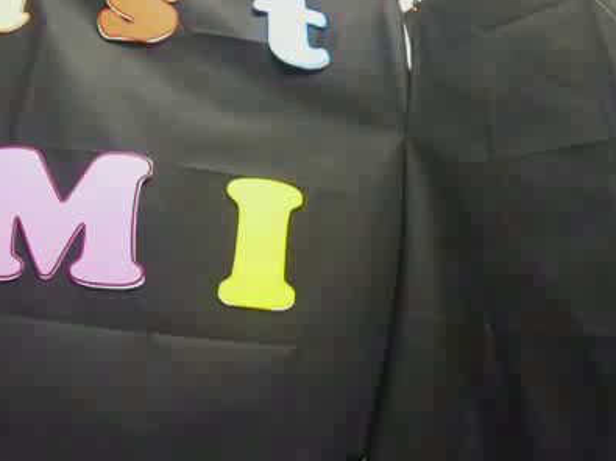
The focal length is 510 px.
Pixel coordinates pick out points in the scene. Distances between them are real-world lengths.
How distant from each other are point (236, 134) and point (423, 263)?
0.534 m

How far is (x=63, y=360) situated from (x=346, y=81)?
1.002 metres

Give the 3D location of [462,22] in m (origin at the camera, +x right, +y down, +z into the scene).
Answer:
(0.425, -0.614, 1.180)

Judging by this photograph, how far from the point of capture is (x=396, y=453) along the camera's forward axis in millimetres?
1030

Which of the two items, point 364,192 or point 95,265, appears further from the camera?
point 364,192

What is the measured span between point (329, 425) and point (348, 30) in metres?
1.149

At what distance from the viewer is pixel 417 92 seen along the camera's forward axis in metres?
1.282

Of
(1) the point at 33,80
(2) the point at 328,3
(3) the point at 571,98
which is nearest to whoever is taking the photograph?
(3) the point at 571,98

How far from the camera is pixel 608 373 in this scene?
712 millimetres

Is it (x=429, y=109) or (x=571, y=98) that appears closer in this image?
(x=571, y=98)

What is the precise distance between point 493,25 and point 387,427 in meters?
1.106

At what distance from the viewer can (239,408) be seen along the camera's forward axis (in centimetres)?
97.8

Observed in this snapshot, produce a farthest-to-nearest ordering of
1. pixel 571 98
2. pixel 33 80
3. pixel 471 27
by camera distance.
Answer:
pixel 471 27 > pixel 33 80 > pixel 571 98

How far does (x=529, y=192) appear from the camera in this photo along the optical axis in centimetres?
95.2

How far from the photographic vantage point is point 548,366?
0.818 m

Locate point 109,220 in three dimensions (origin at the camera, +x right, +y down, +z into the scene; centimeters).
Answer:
(-39.4, -3.0, 97.5)

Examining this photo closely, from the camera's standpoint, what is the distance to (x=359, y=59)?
129.2 cm

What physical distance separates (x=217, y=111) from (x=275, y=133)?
5.67 inches

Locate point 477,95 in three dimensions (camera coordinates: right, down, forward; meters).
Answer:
(0.405, -0.360, 1.107)

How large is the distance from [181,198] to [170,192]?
28 millimetres

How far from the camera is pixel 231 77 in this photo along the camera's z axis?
3.823 feet

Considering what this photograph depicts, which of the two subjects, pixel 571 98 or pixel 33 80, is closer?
pixel 571 98

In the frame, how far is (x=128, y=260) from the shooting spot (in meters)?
0.967
